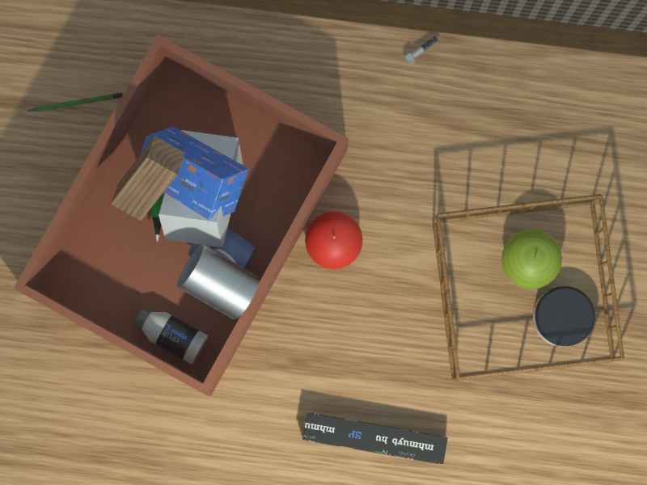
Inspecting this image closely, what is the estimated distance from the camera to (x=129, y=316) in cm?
263.2

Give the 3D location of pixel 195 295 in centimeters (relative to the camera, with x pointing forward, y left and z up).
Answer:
(250.4, 17.3, -7.2)

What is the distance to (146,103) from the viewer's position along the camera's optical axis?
8.723 feet

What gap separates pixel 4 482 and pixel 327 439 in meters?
0.462

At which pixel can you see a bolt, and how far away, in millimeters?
[419,50], 2657 millimeters

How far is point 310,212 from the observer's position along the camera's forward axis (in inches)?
101.47

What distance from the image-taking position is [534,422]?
2623mm

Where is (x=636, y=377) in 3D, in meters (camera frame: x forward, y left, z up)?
(2.629, -0.444, -0.192)

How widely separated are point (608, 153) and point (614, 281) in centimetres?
21.0

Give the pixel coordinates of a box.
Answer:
(375, 438)

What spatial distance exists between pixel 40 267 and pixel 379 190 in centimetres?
49.3

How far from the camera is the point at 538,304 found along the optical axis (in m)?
2.606

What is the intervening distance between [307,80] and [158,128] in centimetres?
22.6

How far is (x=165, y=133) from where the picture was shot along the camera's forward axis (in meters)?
2.544

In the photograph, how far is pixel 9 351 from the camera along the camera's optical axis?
263.0 cm

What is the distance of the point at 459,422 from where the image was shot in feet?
8.606
